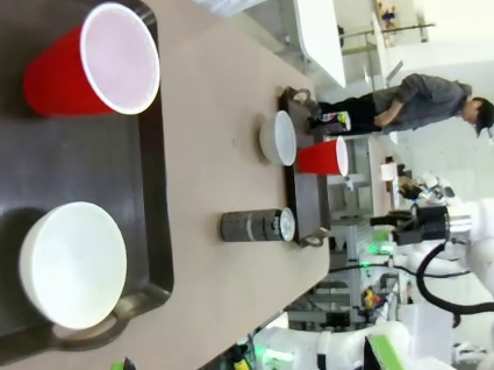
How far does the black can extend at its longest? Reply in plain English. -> That's around 12.3 centimeters.
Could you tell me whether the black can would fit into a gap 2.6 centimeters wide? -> no
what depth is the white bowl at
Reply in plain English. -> It's about 37.4 centimeters away.
